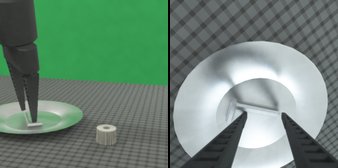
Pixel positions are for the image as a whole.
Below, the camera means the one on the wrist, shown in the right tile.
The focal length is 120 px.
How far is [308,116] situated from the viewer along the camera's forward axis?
0.529 feet

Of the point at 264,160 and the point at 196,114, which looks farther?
the point at 264,160

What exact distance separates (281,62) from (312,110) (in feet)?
0.270

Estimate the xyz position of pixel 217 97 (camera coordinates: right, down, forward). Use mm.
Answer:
(-40, 15, 139)

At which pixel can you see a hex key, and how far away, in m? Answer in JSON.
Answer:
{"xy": [248, 108], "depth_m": 0.144}

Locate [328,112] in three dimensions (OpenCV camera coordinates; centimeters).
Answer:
(11.5, 4.5, 17.8)

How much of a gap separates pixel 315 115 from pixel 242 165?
123mm

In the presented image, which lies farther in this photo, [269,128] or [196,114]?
[269,128]

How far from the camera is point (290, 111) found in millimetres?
163

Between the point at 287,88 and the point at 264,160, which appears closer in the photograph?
the point at 287,88

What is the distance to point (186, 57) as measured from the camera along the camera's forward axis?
128mm

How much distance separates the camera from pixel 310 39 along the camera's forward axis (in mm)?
137

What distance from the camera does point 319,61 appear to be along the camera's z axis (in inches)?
5.83

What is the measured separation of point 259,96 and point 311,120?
8.3cm

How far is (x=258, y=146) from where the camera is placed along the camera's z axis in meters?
0.174

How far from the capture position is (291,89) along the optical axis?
15.0cm

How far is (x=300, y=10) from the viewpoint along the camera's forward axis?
0.414ft

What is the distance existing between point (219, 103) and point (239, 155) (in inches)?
3.23

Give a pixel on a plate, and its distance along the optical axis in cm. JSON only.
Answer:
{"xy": [254, 86], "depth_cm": 14.3}
